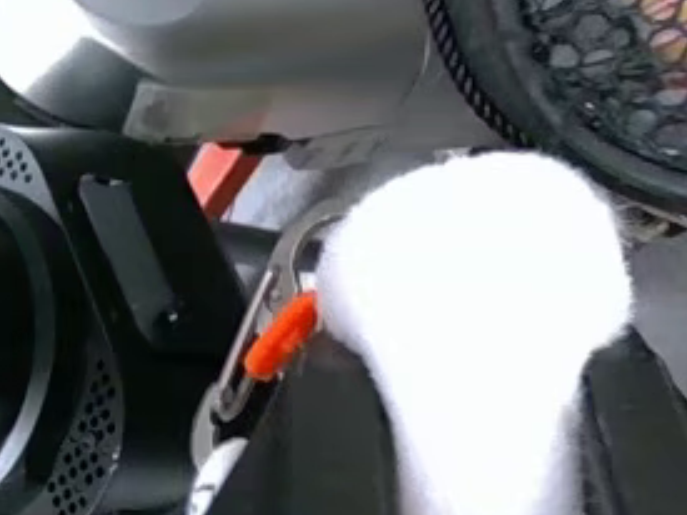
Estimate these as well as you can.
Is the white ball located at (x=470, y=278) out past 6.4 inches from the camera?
No.

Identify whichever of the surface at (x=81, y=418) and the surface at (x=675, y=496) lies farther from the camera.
surface at (x=81, y=418)

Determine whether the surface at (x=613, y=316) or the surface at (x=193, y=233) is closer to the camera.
surface at (x=613, y=316)

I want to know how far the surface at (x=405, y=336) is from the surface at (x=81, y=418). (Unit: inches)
5

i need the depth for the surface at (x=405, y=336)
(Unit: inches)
3

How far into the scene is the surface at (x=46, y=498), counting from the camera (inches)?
8

